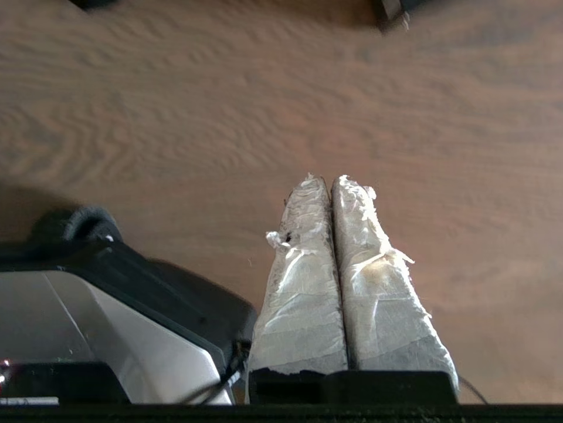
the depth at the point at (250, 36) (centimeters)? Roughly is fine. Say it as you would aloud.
fifty centimetres
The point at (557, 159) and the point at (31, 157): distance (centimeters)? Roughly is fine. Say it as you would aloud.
seventy-eight centimetres
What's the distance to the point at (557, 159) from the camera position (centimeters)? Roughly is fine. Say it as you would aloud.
fifty-two centimetres
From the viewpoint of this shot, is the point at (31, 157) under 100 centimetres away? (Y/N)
Y
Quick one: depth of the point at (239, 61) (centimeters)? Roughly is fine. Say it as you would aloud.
fifty-one centimetres
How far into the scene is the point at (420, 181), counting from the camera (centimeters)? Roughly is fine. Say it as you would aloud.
fifty-four centimetres
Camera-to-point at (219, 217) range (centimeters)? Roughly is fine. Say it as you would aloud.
fifty-eight centimetres
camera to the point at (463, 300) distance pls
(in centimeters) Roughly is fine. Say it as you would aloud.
sixty centimetres
